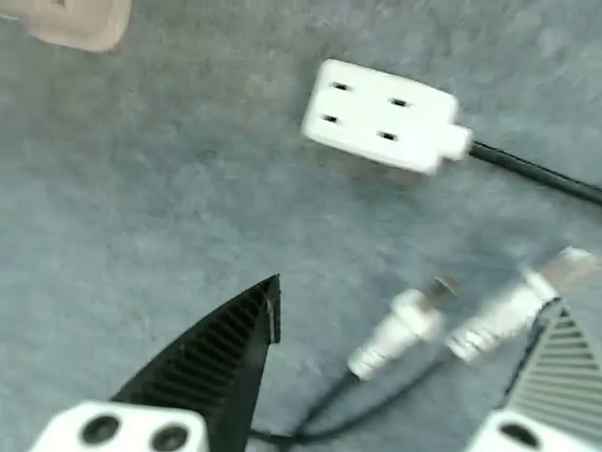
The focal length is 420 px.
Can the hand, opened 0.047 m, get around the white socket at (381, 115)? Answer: Yes.
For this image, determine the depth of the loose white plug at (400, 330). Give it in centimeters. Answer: Maybe 14.5 cm.
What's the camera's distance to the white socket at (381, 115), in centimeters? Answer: Depth: 16.0 cm.
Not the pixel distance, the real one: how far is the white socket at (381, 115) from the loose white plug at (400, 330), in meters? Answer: 0.078 m
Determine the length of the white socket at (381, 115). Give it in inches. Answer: It's about 2.5 in long.
